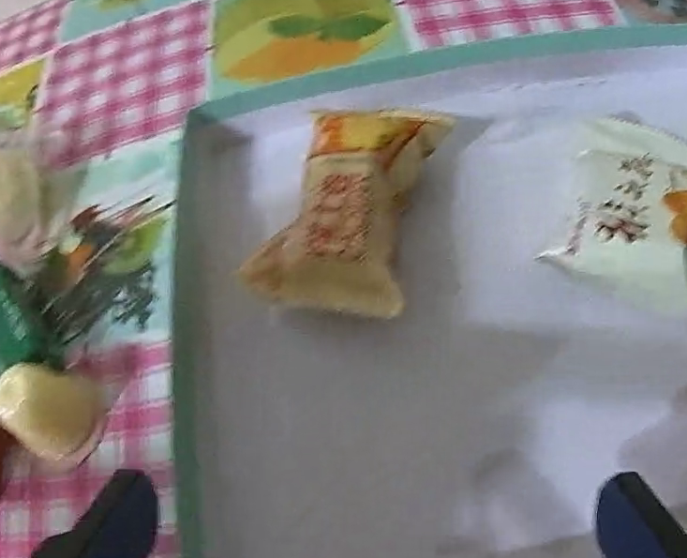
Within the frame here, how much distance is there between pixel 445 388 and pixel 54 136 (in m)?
0.282

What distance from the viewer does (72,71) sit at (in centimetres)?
35.0

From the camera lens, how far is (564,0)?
30.3 centimetres

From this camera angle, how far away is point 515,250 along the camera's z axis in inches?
8.94

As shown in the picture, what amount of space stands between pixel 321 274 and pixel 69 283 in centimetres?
14.7

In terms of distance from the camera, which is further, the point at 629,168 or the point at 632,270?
the point at 629,168

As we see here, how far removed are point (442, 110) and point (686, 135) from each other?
124 mm

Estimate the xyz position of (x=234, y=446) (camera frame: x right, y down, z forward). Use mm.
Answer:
(-41, 63, 208)

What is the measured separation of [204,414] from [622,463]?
0.156 m

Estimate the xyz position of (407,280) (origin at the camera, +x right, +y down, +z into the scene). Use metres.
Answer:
(0.025, 0.001, 0.229)

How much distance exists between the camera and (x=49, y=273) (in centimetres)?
27.5

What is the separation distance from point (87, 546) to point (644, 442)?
0.180 metres

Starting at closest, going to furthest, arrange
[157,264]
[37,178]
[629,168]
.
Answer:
[629,168] → [157,264] → [37,178]

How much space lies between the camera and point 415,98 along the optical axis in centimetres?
27.4

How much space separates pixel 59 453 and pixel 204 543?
0.080 metres

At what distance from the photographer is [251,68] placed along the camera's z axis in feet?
1.027

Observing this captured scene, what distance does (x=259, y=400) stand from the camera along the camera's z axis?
0.216 metres

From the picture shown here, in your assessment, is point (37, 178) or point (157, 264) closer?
point (157, 264)

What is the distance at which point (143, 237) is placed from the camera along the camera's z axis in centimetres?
27.3

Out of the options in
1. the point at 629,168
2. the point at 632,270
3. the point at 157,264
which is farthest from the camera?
the point at 157,264

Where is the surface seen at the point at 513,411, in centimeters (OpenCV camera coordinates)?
(6.0, 4.7, 19.5)

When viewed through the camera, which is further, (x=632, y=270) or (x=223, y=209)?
(x=223, y=209)

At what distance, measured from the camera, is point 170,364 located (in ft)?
0.658
